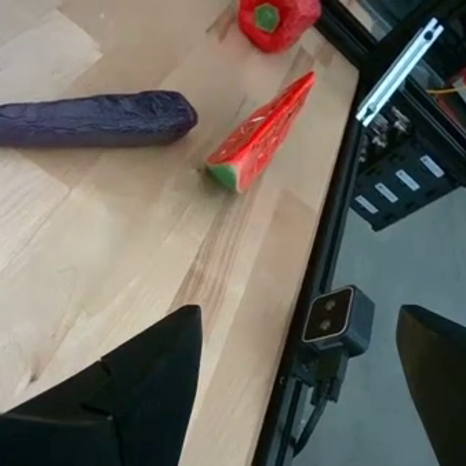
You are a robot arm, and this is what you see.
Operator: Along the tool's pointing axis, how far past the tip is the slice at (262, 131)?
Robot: 10.2 in or so.
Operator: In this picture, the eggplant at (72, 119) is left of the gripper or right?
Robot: My answer: left.
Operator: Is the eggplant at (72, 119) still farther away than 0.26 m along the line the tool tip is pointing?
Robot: no
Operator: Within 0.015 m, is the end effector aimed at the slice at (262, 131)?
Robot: no
